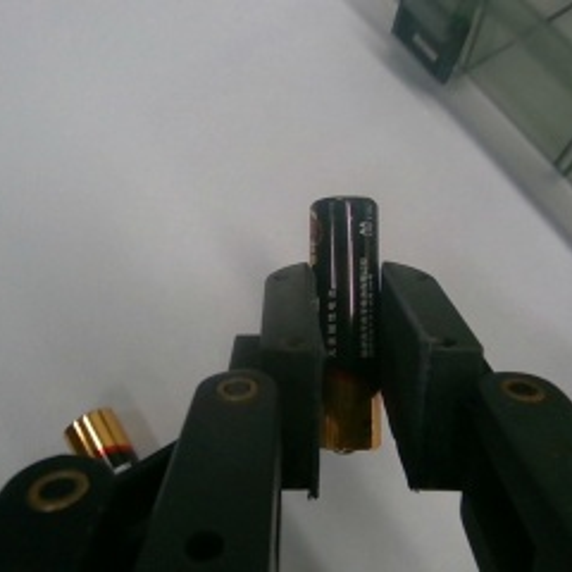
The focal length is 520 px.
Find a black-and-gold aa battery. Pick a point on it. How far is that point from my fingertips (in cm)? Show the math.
Where the fingertips would meet: pixel (338, 315), depth ≈ 11.2 cm
Black-and-gold aa battery: pixel (344, 215), depth ≈ 9.5 cm
Forward = object depth − fingertip depth = 9.5 − 11.2 = -1.7 cm
Right of the fingertips ≈ 0.0 cm
Down from the fingertips ≈ -1.9 cm
Total distance = √(forward² + right² + down²) = √((-1.7)² + 0.0² + (-1.9)²) = 2.5 cm
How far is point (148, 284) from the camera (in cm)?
16.4
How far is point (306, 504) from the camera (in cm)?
14.1
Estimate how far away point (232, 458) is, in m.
0.058
